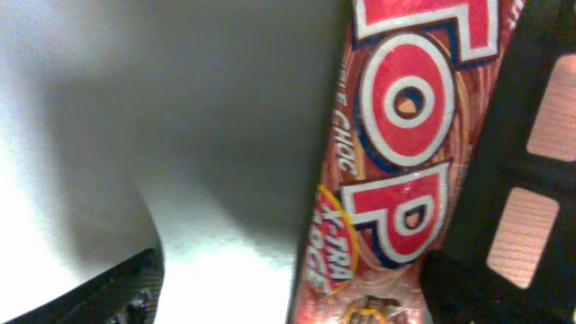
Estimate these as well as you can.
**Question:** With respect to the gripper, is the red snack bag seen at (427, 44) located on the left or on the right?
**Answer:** The red snack bag seen at (427, 44)? right.

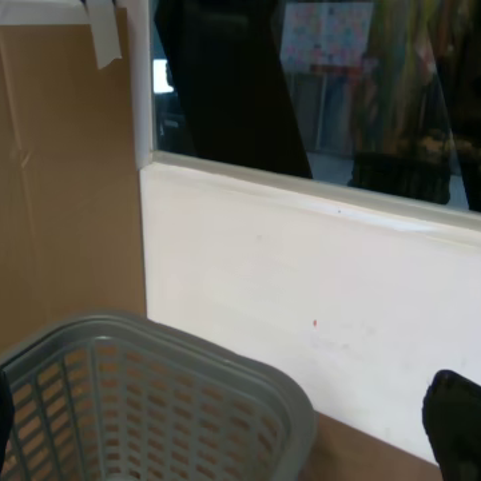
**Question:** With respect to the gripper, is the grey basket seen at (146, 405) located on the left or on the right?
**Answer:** The grey basket seen at (146, 405)? left.

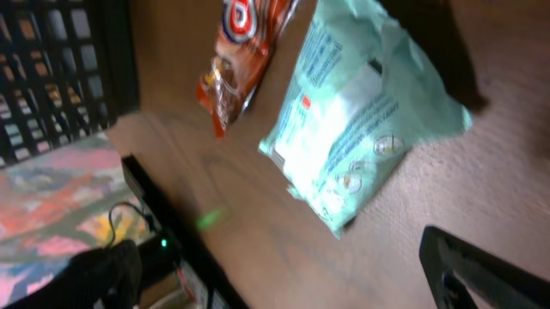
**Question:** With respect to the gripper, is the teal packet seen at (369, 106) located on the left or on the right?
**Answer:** The teal packet seen at (369, 106)? right.

